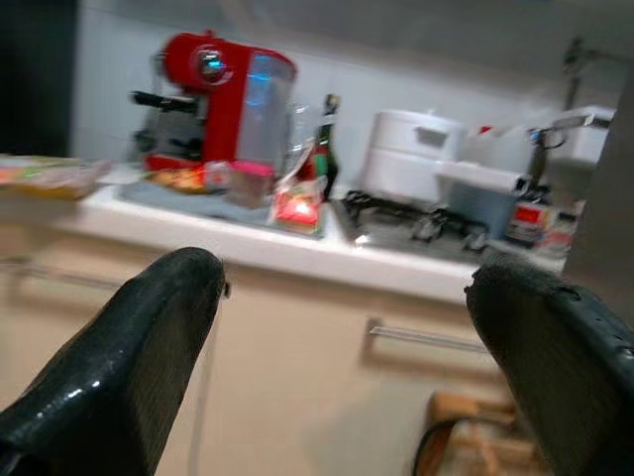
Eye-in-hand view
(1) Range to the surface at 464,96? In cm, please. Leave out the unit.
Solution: 95.0
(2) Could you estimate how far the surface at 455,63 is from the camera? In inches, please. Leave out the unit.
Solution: 36.7
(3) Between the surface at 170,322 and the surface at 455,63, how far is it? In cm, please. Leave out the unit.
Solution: 101.7
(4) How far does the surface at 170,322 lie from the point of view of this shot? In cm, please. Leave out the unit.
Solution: 7.1
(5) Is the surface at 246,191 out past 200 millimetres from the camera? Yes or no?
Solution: Yes
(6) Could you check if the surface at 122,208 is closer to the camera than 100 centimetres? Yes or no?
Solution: Yes
